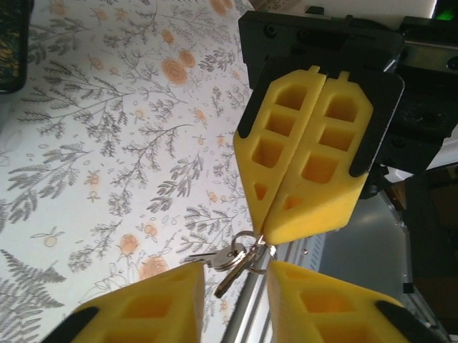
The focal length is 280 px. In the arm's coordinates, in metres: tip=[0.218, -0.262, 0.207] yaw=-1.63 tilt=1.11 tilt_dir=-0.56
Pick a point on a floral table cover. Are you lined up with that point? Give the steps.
Floral table cover: pixel (119, 185)
Spot straight below the gripper: (68, 294)
Offset right in the picture ≈ 0.024 m
Offset up in the picture ≈ 0.101 m
Picture right, in the arm's axes = (cos(yaw), sin(yaw)) = (cos(-1.63), sin(-1.63)) = (-0.059, -0.998)
Picture up, in the arm's axes = (-sin(yaw), cos(yaw)) = (0.998, -0.059)
Move = offset right × picture right + offset up × picture up = 0.024 × (-0.059, -0.998) + 0.101 × (0.998, -0.059) = (0.099, -0.030) m
Target = tip + move = (0.218, -0.262) + (0.099, -0.030) = (0.317, -0.292) m
Length of the move = √(0.099² + (-0.030)²) = 0.103 m
Lined up (within 0.02 m)? 0.103 ≥ 0.02, so no
